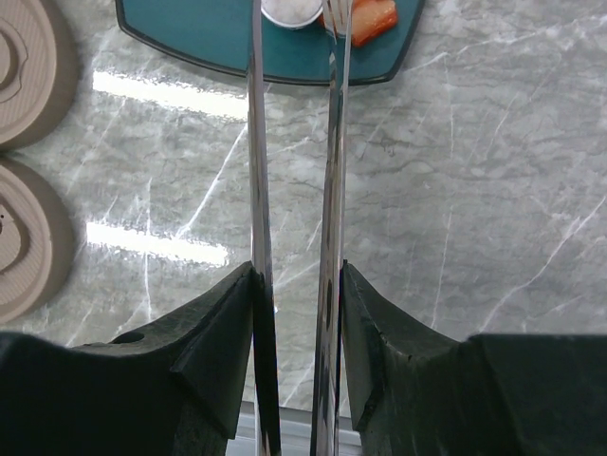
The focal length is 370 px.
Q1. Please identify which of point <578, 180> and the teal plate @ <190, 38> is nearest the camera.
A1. The teal plate @ <190, 38> is in front.

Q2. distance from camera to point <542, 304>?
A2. The depth is 26.7 cm.

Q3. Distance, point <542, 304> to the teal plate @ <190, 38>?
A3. Just about 29.7 cm.

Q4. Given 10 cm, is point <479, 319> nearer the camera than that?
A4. no

